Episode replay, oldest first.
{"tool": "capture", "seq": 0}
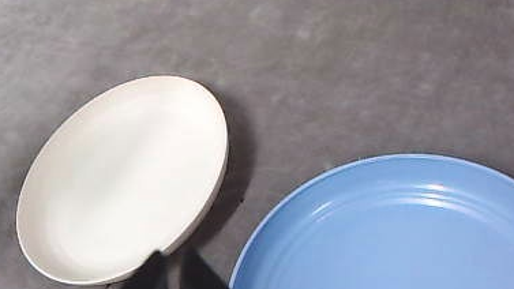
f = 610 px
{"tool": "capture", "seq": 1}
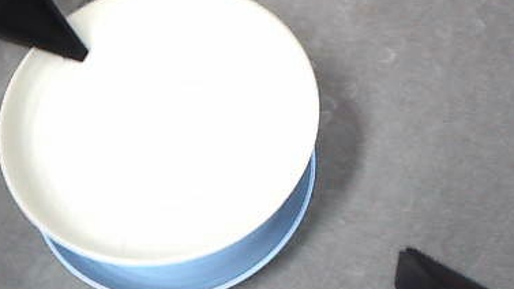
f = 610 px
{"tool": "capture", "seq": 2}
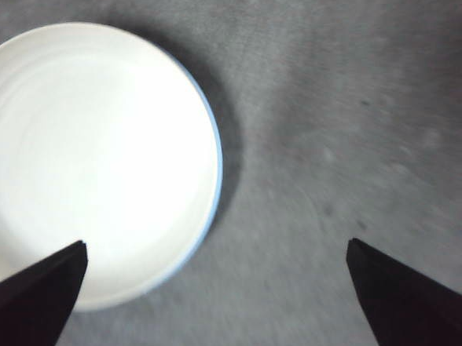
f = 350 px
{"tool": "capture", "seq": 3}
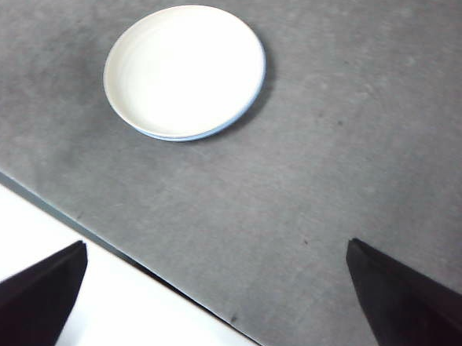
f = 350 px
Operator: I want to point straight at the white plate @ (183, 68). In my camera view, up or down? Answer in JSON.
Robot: {"value": "up"}
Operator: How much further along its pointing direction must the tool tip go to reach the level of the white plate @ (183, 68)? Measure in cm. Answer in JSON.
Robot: {"value_cm": 38.9}
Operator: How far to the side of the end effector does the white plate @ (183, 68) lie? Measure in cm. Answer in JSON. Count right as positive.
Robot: {"right_cm": -4.5}
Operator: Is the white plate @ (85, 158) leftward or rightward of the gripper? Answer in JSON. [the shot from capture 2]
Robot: {"value": "left"}
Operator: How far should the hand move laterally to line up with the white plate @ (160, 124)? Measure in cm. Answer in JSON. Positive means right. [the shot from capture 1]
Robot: {"right_cm": -0.7}
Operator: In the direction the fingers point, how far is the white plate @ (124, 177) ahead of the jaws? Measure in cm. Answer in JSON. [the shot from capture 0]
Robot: {"value_cm": 36.7}
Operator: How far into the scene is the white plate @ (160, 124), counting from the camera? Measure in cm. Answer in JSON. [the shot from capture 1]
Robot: {"value_cm": 39.4}
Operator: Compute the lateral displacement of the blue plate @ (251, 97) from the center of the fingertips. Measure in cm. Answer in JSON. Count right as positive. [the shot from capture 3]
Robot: {"right_cm": 4.0}
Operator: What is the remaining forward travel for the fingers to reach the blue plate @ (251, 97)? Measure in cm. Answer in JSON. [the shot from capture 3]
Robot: {"value_cm": 31.8}
